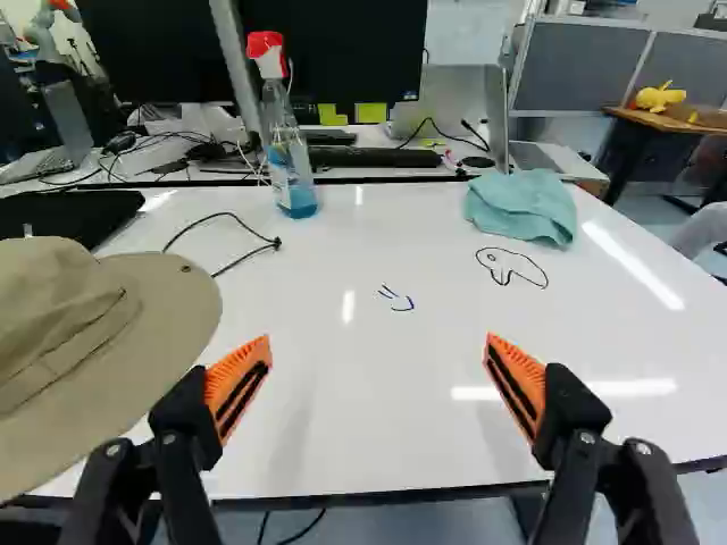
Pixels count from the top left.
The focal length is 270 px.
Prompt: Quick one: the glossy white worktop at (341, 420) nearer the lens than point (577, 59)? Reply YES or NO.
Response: YES.

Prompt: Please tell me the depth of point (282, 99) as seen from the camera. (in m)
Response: 0.377 metres or so.

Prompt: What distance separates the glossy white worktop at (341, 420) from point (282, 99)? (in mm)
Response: Around 413 millimetres.

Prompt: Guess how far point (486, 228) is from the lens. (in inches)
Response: 18.9 inches.

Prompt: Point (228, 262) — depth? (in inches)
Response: I'd estimate 14.8 inches.

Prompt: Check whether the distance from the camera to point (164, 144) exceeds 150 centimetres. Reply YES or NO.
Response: NO.

